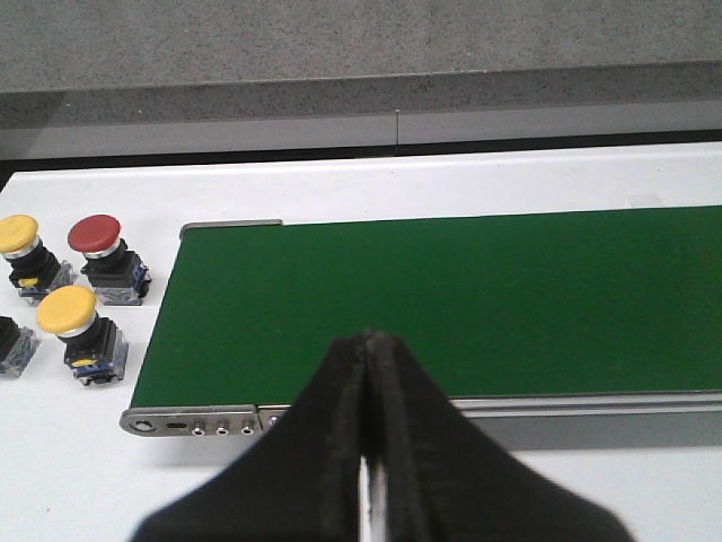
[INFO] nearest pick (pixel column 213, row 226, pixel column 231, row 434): pixel column 231, row 434
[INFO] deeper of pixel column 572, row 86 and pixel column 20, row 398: pixel column 572, row 86
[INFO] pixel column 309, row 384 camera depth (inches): 4
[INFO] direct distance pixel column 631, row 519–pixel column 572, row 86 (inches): 14
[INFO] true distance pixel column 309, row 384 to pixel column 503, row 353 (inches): 11
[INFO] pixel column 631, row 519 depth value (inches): 13
